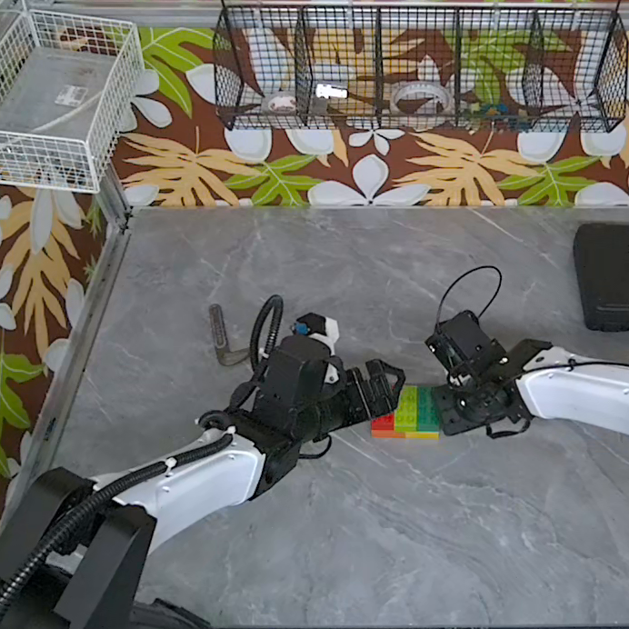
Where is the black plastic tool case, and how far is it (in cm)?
(627, 284), 106.8 cm
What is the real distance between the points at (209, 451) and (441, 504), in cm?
40.6
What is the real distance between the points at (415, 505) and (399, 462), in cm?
6.4
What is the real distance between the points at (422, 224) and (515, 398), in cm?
57.1
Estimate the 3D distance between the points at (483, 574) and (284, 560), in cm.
25.3
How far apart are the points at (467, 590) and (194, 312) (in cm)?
59.8
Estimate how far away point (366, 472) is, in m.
0.920
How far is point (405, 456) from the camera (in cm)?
93.3
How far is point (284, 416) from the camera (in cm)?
69.8
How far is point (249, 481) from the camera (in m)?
0.627
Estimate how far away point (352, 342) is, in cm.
105.2
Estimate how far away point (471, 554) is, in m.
0.853
